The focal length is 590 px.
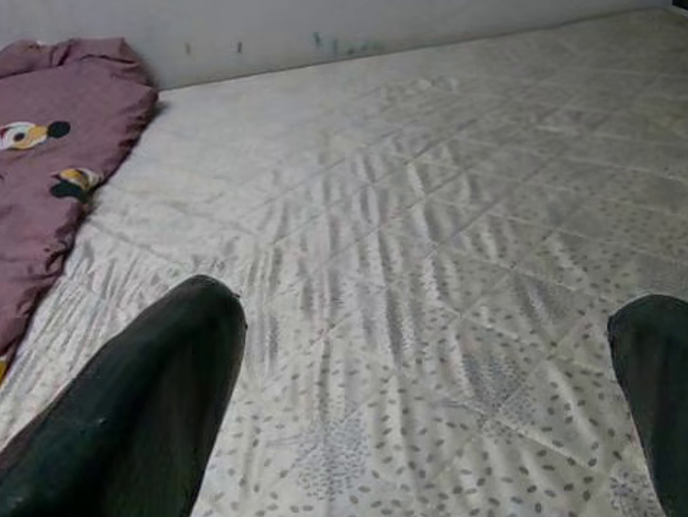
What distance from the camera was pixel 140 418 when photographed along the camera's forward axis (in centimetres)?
6.8

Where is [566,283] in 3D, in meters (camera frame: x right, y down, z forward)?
(0.235, 0.027, 0.609)

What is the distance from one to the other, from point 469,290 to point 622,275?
162 millimetres

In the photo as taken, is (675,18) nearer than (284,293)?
No

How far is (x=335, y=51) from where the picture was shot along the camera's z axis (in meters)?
1.426

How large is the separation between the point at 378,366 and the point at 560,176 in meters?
0.419

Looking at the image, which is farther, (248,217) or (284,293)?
(248,217)

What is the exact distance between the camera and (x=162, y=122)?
1.261 metres

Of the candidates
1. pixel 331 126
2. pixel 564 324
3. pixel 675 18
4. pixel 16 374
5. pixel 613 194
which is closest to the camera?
pixel 564 324

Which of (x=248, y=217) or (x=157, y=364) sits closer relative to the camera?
(x=157, y=364)

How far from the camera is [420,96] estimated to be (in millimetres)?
1145

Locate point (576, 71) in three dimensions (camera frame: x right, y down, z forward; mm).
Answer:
(448, -359, 1120)

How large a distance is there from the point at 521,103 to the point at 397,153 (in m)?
0.267

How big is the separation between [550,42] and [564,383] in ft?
3.308

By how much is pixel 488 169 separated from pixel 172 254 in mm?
458

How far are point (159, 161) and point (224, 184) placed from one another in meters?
0.201

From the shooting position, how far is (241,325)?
4.03 inches

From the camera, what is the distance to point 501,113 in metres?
1.010

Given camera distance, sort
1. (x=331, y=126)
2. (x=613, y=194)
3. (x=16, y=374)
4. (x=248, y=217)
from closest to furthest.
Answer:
(x=16, y=374) → (x=613, y=194) → (x=248, y=217) → (x=331, y=126)

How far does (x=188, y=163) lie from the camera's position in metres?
1.054

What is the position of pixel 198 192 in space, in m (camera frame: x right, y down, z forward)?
(-0.228, -0.102, 0.947)

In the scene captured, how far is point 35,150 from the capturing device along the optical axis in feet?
3.779

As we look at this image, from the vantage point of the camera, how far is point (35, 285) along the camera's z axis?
78.0 centimetres
